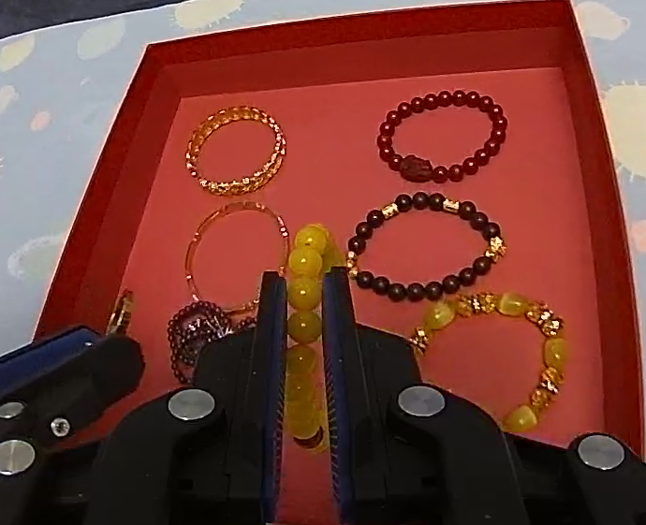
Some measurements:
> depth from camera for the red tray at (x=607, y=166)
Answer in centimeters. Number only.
21.2
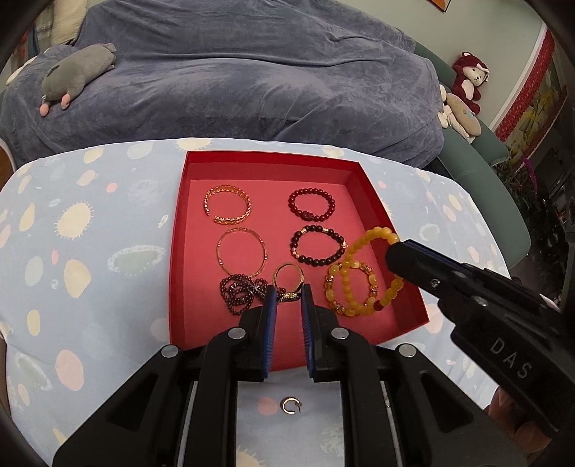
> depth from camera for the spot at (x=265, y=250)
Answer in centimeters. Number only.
24.4
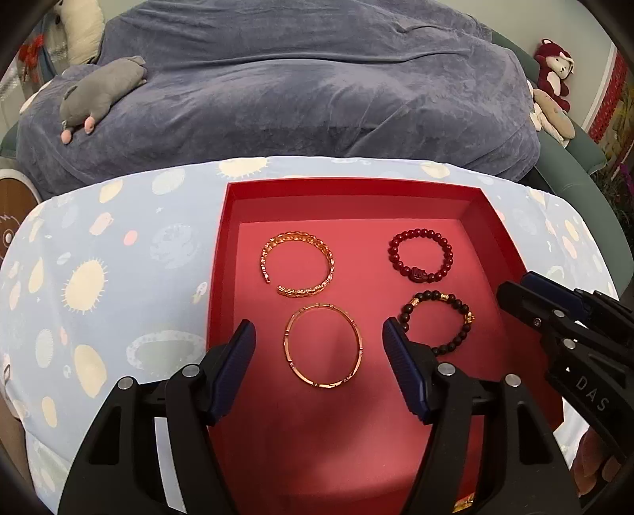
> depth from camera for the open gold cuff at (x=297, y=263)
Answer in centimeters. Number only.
19.8
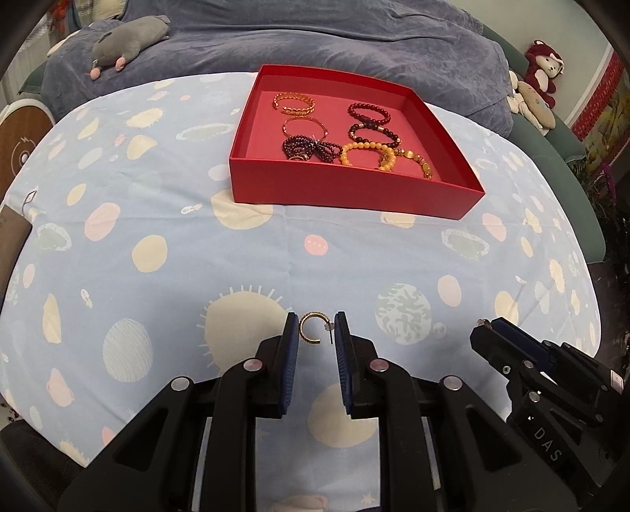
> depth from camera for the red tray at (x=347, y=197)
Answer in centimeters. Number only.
20.3
